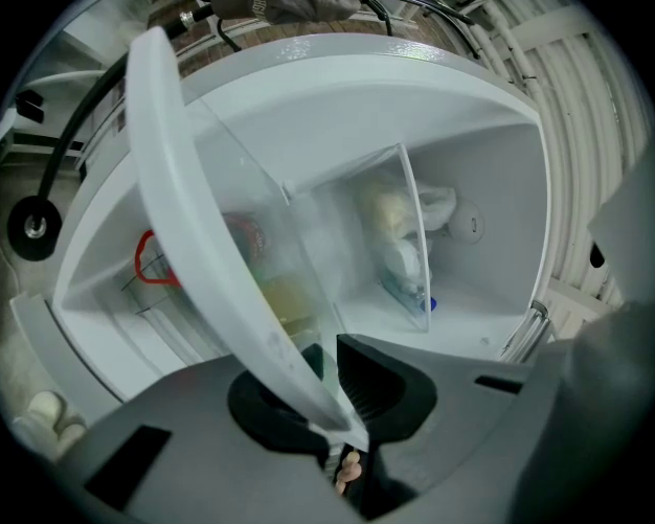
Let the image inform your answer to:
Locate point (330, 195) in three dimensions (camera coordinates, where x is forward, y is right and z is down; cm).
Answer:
(45.7, 0.8, -20.3)

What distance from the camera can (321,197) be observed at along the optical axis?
17.89 inches

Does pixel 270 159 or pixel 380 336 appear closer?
pixel 270 159

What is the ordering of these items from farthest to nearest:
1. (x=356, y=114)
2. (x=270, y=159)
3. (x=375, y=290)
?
(x=375, y=290), (x=270, y=159), (x=356, y=114)

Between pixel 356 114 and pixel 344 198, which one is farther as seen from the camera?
pixel 344 198

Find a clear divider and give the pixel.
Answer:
(412, 236)

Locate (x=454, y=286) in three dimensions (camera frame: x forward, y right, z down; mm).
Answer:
(409, 392, 75)

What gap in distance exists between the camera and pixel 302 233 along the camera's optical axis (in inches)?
18.83

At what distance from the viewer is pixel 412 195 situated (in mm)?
221

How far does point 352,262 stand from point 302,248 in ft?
0.57

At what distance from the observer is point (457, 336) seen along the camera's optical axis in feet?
0.93

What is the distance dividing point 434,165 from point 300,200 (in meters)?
0.38

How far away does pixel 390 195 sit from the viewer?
0.33m

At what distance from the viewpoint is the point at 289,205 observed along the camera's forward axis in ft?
1.46

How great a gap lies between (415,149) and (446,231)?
0.27 meters

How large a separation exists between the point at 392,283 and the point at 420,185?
0.28m

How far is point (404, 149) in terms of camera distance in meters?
0.20

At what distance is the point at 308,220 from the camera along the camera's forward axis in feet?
1.54
